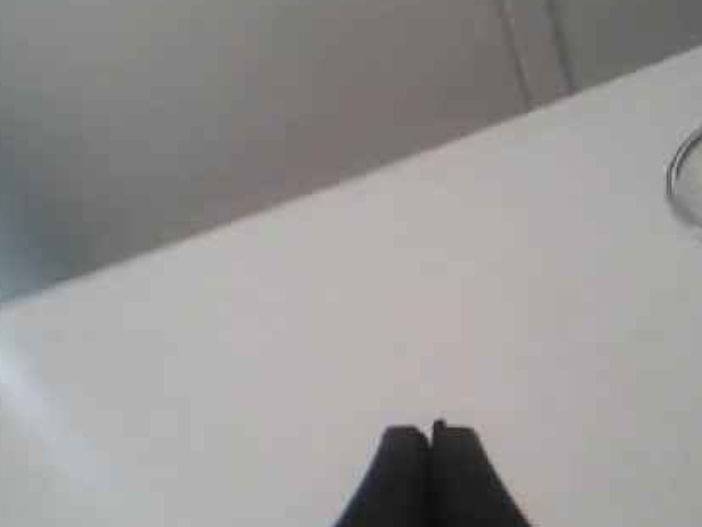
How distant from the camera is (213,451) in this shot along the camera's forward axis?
0.49m

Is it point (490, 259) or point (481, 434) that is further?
point (490, 259)

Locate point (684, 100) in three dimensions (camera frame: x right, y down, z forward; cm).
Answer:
(26.9, -13.2, 65.5)

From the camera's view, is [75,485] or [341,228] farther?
[341,228]

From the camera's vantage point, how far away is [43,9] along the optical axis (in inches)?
36.48

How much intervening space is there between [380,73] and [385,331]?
1.809 ft

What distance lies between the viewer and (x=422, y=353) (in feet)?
1.63

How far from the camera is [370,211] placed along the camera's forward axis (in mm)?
682

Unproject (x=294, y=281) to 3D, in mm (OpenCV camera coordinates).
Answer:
(-42, 13, 628)

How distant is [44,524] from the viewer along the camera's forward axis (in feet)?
1.61

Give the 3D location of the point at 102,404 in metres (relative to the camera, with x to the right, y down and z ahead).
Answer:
(-0.166, 0.095, 0.578)

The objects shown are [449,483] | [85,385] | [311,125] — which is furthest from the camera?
[311,125]

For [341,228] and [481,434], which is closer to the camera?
[481,434]

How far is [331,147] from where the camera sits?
3.425 feet

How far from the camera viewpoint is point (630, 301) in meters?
0.47

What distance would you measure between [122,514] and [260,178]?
62.7cm

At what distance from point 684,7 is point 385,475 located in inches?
41.79

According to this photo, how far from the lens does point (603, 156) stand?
24.54 inches

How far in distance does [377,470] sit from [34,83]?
95.8 centimetres

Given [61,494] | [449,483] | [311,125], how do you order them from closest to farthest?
[449,483]
[61,494]
[311,125]

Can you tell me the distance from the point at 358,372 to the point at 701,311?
0.20 m

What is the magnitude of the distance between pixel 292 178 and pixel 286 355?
1.762ft

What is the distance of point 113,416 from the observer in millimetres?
561
